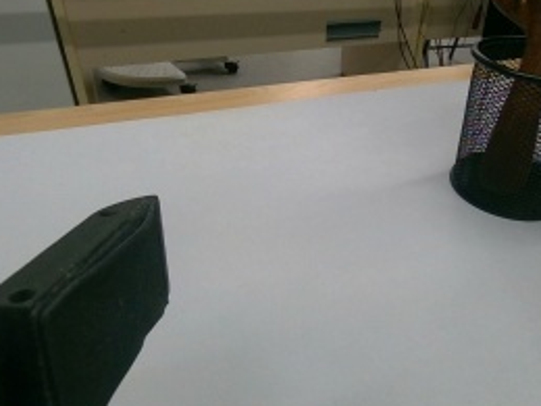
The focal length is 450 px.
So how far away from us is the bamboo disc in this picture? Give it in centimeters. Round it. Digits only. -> Bamboo disc not found.
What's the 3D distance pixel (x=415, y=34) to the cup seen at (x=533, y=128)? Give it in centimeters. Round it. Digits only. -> 149
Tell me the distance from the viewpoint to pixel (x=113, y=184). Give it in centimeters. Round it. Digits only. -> 32
